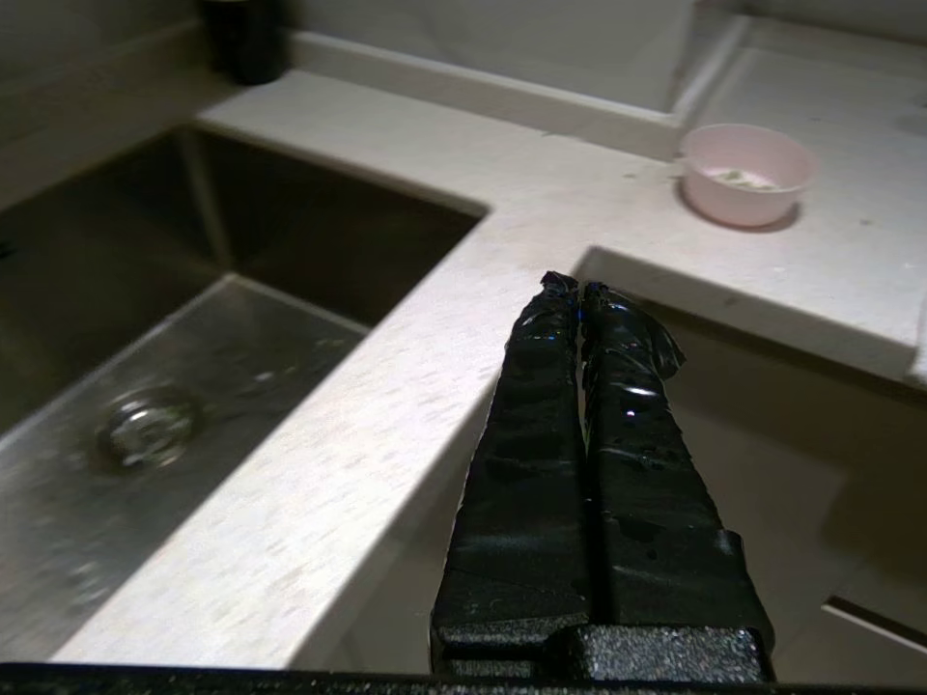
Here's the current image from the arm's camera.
Which way does the small pink bowl at <749, 170> have to go in the picture to reach the drain at <149, 428>? Up or down?

down

is the drain at <149, 428> narrow enough for a gripper opening of 0.06 m? Write 1 for yes and 0 for no.

0

From what you can see, is the small pink bowl at <749, 170> narrow enough to fit between fingers opened to 0.063 m? Write 1 for yes and 0 for no.

0

